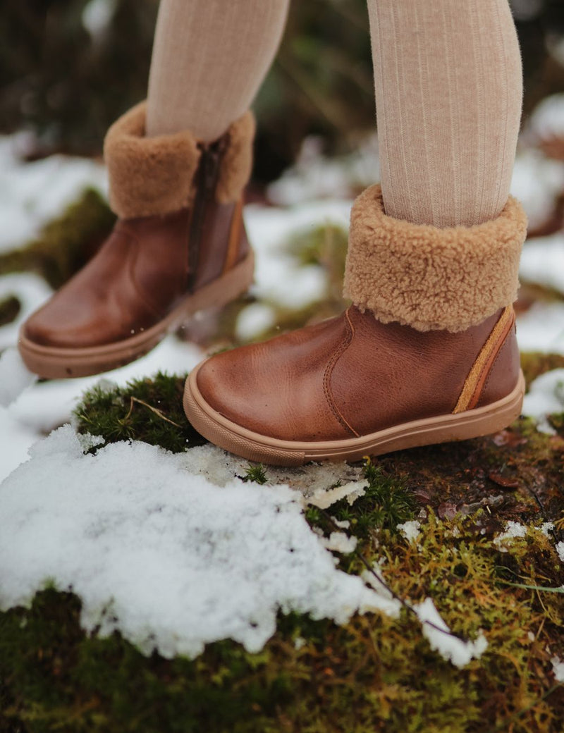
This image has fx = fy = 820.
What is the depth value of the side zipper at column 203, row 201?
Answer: It's 57.2 cm away.
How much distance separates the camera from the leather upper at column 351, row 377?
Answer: That's 44.6 cm.
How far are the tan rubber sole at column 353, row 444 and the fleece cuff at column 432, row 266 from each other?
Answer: About 10.9 cm, straight-line.
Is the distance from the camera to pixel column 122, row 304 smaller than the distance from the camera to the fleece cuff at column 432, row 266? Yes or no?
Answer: no
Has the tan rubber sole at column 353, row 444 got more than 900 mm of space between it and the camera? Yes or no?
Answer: no
